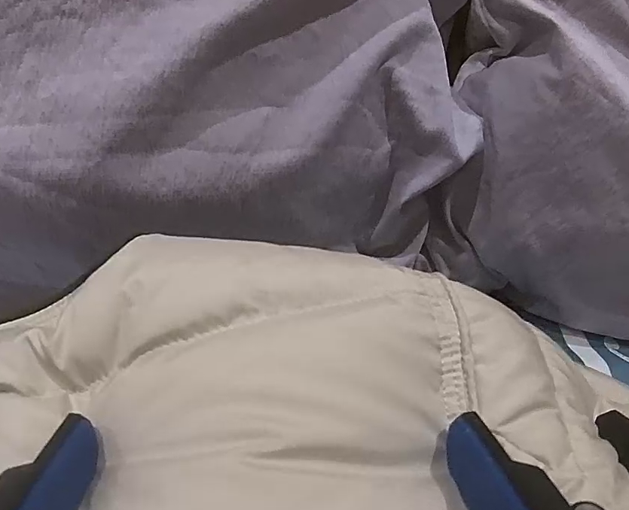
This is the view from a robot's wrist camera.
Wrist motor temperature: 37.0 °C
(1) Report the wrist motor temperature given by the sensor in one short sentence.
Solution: The wrist motor temperature is 37.0 °C.
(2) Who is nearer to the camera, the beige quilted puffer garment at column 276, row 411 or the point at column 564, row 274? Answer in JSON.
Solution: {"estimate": "beige quilted puffer garment at column 276, row 411"}
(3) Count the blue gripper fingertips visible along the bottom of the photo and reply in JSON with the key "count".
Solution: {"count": 2}
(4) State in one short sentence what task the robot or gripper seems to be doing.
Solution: It seems to be handling a piece of clothing, perhaps to pick it up or fold it.
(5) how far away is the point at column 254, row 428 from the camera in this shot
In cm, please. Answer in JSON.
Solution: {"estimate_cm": 10.7}
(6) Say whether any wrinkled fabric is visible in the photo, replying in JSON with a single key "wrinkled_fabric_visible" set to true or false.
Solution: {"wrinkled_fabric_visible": true}
